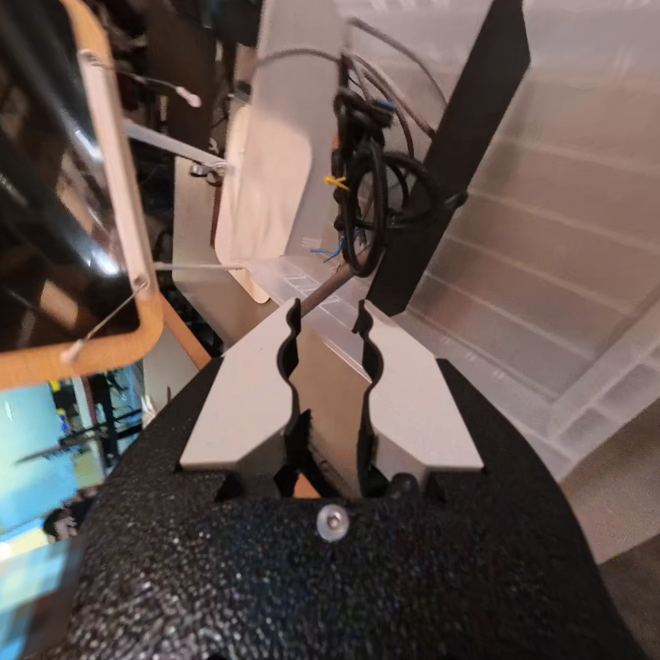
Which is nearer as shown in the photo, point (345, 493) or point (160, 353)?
point (345, 493)

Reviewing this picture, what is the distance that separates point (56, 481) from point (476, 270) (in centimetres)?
603.4

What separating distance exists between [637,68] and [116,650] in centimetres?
28.8

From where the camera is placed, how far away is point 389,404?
7.7 cm

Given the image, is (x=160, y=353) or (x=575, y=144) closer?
(x=575, y=144)

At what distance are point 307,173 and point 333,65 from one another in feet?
0.306

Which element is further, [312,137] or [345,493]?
[345,493]

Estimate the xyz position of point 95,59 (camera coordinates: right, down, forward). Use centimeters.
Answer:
(-20.3, -23.3, 23.9)

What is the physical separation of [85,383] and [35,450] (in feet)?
11.264

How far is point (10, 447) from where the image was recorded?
11.631ft

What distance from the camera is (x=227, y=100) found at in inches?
15.99

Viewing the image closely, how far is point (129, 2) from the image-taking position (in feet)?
4.701

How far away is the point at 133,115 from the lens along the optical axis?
210.7 centimetres

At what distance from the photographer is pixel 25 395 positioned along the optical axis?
356.7 centimetres

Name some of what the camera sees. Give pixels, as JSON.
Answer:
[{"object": "clear bin", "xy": [536, 285]}]

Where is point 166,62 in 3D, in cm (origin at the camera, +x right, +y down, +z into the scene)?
(-23.8, -38.8, 40.2)

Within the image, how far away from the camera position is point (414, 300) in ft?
0.839

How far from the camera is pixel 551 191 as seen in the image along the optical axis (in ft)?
0.590
